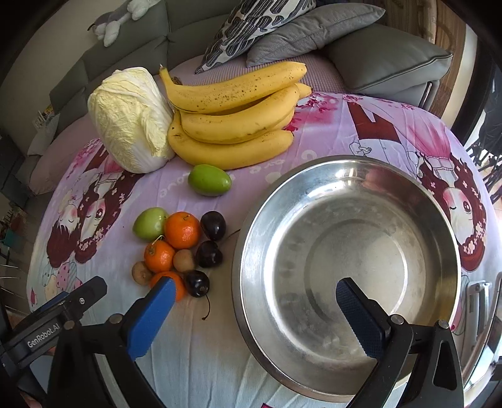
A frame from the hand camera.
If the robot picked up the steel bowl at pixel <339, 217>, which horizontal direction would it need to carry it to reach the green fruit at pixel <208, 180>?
left
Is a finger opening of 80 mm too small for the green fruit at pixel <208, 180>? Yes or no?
no
